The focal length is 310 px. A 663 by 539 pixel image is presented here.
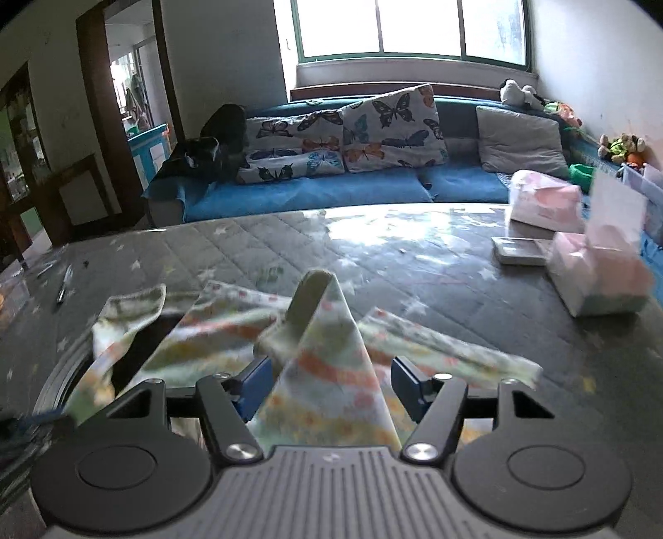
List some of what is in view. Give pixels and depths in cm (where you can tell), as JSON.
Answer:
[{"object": "bright window", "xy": [410, 29]}, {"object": "flat box", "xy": [519, 251], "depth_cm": 31.4}]

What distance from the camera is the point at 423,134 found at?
152.4cm

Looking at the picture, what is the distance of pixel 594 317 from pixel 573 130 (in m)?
2.095

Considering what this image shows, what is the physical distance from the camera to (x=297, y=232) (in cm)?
41.5

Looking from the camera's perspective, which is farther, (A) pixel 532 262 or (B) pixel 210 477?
(A) pixel 532 262

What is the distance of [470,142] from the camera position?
5.209 ft

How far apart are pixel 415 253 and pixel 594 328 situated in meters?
0.223

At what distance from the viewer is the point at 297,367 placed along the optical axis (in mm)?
202

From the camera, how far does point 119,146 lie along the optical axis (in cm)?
198.2

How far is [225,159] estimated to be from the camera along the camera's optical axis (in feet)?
4.988

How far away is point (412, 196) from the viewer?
1.254 metres

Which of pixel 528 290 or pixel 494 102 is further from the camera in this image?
pixel 494 102

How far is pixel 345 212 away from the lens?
446mm

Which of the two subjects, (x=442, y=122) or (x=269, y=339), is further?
(x=442, y=122)

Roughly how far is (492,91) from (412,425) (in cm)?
239.2

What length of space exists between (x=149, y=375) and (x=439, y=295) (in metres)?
0.292

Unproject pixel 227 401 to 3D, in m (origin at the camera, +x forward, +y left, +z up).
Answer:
(0.077, 0.029, -0.031)

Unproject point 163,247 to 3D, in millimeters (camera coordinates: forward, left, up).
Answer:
(437, 269, 63)
